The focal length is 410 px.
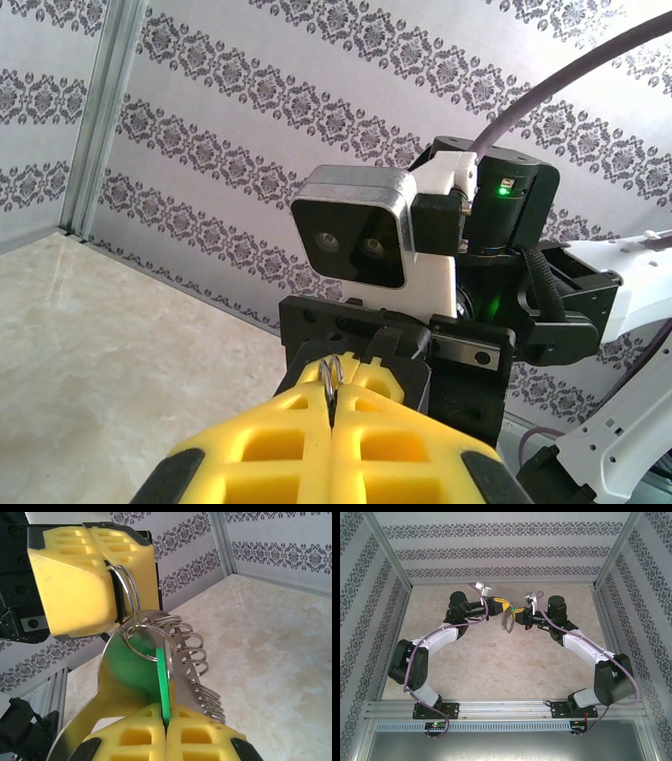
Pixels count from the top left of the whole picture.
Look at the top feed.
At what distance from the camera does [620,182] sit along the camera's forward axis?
62.7cm

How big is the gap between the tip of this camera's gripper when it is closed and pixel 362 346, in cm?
7.4

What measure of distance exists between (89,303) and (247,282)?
10.37 inches

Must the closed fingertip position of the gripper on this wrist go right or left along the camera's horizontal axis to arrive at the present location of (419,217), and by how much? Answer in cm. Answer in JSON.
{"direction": "right", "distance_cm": 3.0}

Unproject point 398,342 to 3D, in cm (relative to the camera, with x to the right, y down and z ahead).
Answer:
(2.6, 3.3, 15.6)

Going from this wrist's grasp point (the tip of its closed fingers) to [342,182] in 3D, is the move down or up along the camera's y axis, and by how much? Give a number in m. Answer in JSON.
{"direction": "up", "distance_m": 0.060}

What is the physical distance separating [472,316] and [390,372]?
11.0cm

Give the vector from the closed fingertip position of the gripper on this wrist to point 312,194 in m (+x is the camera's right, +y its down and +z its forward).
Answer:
(-0.007, -0.056, 0.055)

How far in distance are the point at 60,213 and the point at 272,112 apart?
410 millimetres

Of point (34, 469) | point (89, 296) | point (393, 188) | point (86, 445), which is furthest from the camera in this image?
point (89, 296)

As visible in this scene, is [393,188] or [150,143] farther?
[150,143]

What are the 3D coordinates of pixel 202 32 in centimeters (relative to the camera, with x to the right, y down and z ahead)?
(-19.4, -34.0, 62.5)

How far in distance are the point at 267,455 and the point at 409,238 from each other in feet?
0.31

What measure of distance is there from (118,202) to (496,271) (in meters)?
0.69

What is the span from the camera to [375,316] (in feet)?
0.58

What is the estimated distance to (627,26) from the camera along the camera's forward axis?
56.1cm

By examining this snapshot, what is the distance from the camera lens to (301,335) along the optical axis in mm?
190

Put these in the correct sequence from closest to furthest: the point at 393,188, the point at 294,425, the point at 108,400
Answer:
the point at 294,425
the point at 393,188
the point at 108,400

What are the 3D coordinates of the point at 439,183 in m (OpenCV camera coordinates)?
(0.039, -0.025, 0.146)

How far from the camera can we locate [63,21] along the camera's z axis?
54.2 cm

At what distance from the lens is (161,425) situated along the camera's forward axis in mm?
439

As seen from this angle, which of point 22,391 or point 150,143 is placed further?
point 150,143

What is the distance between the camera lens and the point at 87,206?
723 mm

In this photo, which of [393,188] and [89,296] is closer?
[393,188]

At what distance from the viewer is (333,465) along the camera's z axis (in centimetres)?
6.1

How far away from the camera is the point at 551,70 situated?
0.59 m
